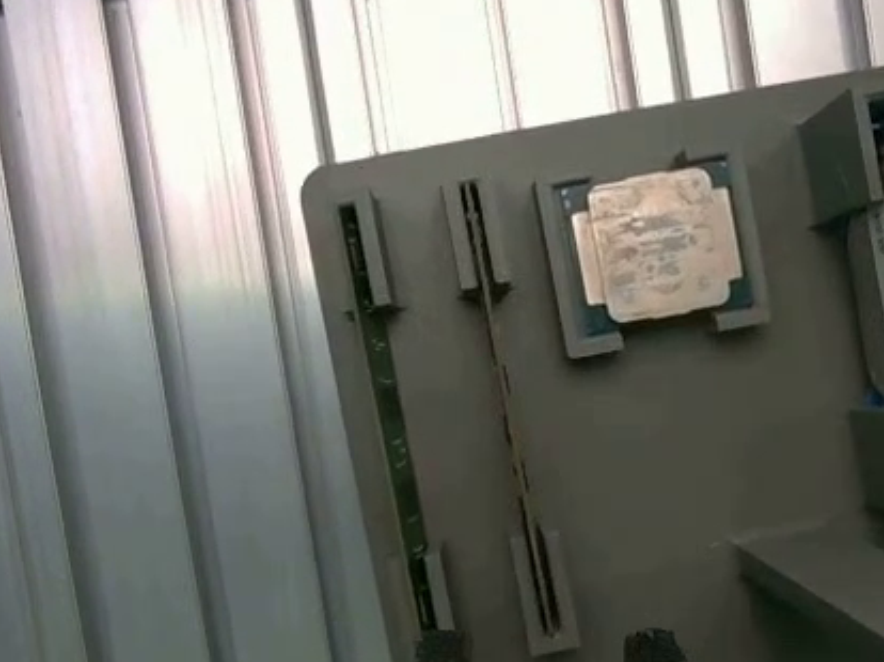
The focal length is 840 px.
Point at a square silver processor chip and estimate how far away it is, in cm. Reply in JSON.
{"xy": [658, 246], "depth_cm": 25.6}
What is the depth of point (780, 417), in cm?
27.1
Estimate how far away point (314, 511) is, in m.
0.28
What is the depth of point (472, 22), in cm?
27.4
